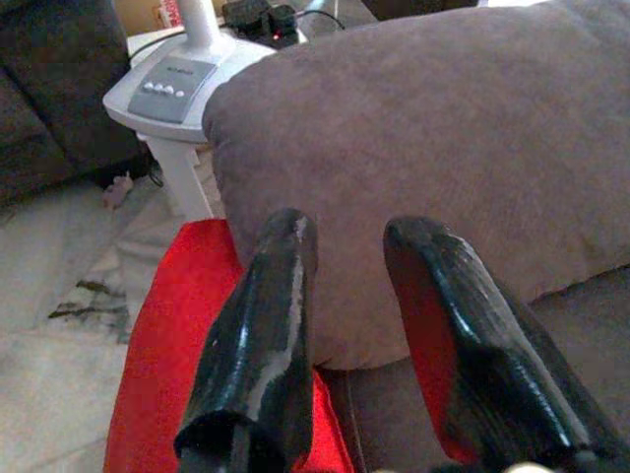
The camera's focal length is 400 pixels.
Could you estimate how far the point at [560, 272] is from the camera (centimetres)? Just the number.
30.4
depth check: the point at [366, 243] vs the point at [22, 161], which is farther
point at [22, 161]
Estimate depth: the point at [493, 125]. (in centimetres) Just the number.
28.5
